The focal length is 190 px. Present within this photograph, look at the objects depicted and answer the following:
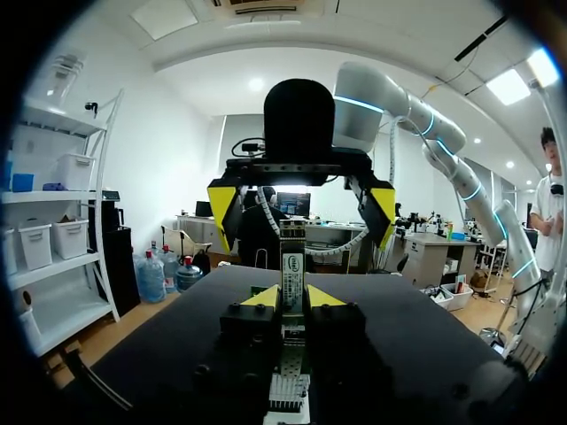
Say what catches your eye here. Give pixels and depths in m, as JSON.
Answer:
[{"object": "optical module", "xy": [292, 274], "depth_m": 0.105}]

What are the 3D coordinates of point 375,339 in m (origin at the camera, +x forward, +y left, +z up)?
(0.274, -0.158, -0.236)

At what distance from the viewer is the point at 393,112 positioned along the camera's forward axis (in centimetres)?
26.8

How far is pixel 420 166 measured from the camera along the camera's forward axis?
270.8 cm

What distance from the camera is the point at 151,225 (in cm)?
183.9

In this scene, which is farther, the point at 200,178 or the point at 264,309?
the point at 200,178

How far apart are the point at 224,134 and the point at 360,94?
335.5 centimetres

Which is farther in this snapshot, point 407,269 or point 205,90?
point 205,90

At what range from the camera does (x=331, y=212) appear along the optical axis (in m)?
2.943

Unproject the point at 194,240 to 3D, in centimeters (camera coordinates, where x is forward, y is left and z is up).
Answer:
(294.8, 172.5, -42.1)

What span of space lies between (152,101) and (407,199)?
13.165 ft

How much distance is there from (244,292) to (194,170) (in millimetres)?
2932

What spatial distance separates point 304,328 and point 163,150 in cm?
265.0

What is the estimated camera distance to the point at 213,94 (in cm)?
214.3

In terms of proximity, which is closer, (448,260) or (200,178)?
(448,260)

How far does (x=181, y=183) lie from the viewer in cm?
244.8

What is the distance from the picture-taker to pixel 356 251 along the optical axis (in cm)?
284.9

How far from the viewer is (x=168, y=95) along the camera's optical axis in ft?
5.470
